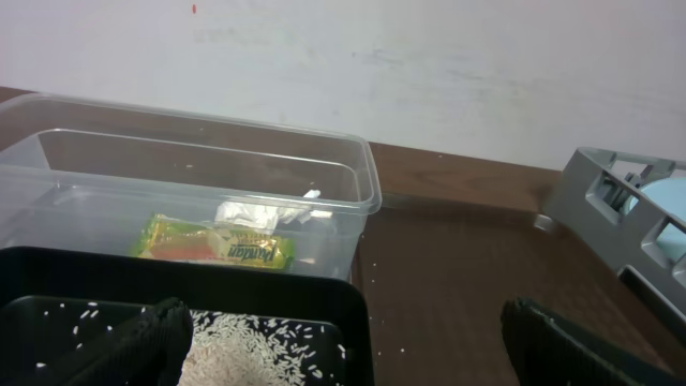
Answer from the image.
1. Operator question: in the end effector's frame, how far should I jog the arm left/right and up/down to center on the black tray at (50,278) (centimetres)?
Left 21.7 cm and down 9.6 cm.
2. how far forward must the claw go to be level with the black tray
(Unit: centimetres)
Roughly 13.0 cm.
